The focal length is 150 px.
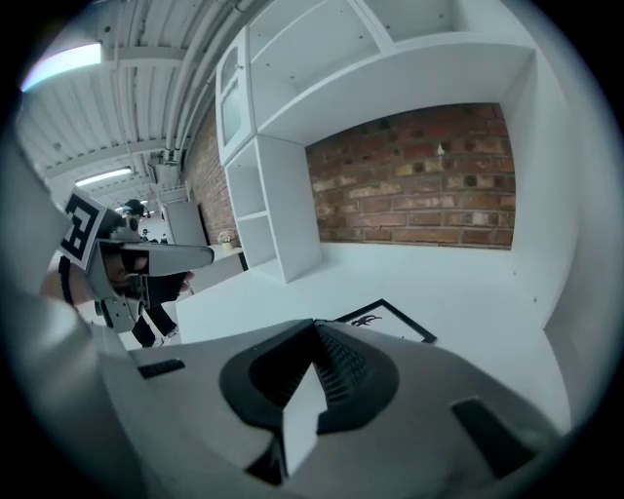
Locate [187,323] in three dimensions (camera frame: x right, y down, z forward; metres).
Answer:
(-0.375, 0.235, 0.334)

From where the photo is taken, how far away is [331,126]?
0.404m

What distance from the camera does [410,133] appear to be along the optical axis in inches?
14.43

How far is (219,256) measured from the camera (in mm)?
1147

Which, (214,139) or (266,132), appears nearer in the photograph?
(266,132)

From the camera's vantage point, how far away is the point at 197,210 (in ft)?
6.638

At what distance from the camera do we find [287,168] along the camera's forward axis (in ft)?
1.569

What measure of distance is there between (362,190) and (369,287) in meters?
0.374

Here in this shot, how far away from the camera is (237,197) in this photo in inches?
23.71

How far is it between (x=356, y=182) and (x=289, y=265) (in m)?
0.414

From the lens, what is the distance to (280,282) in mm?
514

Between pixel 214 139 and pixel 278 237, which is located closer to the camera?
pixel 278 237

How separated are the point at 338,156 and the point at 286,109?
12.63 inches

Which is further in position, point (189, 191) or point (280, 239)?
point (189, 191)

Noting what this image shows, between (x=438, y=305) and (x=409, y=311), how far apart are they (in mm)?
72

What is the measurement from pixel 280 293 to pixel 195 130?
2.796 m

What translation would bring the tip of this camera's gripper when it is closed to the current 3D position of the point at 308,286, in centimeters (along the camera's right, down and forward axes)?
(-0.4, 7.9, 35.8)

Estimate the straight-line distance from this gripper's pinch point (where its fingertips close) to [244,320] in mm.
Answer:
325

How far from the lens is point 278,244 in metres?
0.469

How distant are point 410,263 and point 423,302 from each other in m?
0.174

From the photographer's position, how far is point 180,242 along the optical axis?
5.962 feet

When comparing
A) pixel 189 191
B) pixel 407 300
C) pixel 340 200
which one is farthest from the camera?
pixel 189 191

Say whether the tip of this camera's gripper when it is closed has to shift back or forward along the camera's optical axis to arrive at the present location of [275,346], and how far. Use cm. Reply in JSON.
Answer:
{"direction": "back", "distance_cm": 4.0}

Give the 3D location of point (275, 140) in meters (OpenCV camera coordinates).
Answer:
(-0.124, -0.355, 0.429)

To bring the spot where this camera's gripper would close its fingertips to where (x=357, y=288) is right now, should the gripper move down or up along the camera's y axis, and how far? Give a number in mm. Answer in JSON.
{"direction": "down", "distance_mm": 71}

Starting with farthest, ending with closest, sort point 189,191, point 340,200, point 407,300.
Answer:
1. point 189,191
2. point 340,200
3. point 407,300

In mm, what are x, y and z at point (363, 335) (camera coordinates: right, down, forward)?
(31, 55, 78)
